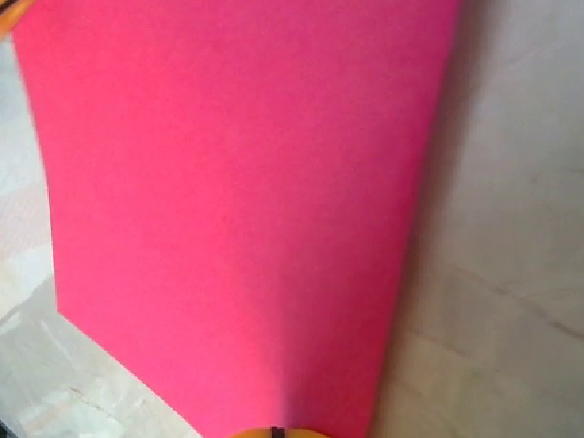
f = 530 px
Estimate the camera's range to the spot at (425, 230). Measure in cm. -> Approximately 6.4 cm
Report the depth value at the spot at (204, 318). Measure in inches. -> Approximately 4.2 in
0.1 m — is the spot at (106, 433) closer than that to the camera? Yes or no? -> No
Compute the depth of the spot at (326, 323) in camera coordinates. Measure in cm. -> Approximately 8.3 cm
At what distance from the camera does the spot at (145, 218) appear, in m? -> Approximately 0.107 m
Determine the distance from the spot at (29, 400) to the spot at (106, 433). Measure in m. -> Approximately 0.081 m
